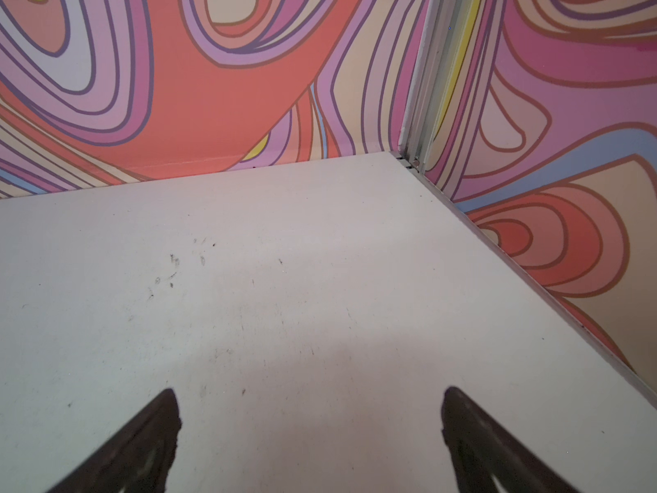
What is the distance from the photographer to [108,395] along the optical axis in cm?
16.6

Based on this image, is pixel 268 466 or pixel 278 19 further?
pixel 278 19

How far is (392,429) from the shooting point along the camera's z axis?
6.55 inches

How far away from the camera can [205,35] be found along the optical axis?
31.3cm

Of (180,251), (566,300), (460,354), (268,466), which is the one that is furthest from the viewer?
(566,300)

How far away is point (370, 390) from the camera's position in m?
0.182

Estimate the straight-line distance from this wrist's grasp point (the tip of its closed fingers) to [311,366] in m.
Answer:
0.099

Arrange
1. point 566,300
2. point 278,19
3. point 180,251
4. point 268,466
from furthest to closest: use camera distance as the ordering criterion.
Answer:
point 278,19, point 566,300, point 180,251, point 268,466

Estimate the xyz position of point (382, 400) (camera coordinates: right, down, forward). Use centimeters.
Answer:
(3.3, 9.1, 17.8)

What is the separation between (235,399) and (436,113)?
434 mm

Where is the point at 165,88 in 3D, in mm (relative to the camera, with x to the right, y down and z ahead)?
(-205, -185, 328)

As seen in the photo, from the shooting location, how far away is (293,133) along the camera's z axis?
41.0 centimetres

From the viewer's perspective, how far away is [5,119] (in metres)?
0.294

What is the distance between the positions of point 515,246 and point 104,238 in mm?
453

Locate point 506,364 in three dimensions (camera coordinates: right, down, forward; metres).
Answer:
(0.121, 0.076, 0.201)

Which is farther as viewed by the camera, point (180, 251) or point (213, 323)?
point (180, 251)

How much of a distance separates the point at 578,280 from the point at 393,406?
0.231 metres

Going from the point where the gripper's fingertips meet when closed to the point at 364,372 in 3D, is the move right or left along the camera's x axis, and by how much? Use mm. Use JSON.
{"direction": "right", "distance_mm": 32}

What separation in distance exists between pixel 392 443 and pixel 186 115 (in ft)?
1.309

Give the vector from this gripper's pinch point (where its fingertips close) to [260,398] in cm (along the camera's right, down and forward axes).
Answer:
(-3.5, 4.0, 7.9)

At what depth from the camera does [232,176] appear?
0.363 m

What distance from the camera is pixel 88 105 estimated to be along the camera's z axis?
31.3cm

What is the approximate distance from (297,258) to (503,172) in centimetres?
26.3

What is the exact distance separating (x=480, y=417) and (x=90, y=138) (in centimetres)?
46.5

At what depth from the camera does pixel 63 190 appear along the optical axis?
354 millimetres

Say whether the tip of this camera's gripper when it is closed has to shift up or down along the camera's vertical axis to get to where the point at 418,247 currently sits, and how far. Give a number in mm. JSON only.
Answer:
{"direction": "up", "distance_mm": 49}

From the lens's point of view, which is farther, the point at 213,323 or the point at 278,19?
the point at 278,19
